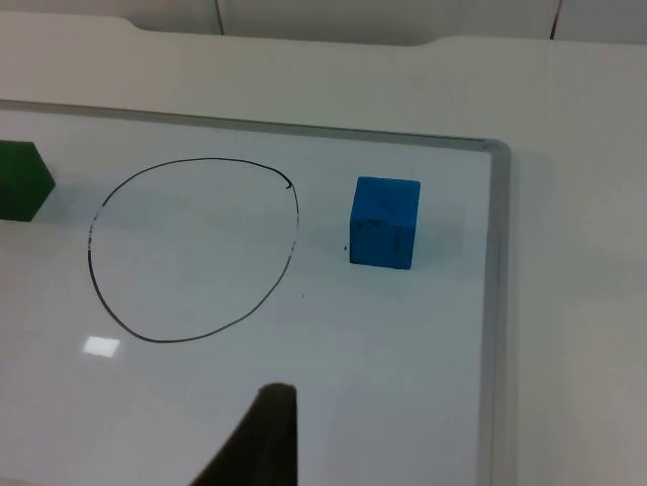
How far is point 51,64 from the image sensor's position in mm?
719

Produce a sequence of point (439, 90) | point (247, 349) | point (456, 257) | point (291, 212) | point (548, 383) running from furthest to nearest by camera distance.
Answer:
1. point (439, 90)
2. point (291, 212)
3. point (456, 257)
4. point (247, 349)
5. point (548, 383)

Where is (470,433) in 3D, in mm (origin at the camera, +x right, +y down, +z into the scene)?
(93, 108, 388)

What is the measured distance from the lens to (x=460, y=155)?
563 mm

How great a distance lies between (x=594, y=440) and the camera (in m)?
0.38

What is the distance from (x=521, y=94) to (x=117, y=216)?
1.340 ft

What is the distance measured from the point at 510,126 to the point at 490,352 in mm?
263

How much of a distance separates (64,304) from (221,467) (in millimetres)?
431

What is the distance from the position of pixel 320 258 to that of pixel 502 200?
164 millimetres

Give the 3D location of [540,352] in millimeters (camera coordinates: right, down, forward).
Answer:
(150, 63, 427)

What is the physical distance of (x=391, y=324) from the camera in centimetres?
44.5

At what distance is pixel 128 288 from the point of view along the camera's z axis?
483 millimetres

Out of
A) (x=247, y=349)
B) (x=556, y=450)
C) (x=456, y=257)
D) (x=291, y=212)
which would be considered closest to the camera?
(x=556, y=450)

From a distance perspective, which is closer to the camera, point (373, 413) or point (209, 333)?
point (373, 413)

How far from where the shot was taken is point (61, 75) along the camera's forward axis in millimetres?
703

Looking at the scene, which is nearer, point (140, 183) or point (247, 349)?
point (247, 349)

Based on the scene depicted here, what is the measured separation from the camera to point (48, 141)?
61.6 centimetres

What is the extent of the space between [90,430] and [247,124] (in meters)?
0.33

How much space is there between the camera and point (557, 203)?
0.52m

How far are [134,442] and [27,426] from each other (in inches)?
2.97

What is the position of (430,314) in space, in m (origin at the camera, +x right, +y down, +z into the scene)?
(0.079, 0.039, 0.449)

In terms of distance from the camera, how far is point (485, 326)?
0.44m
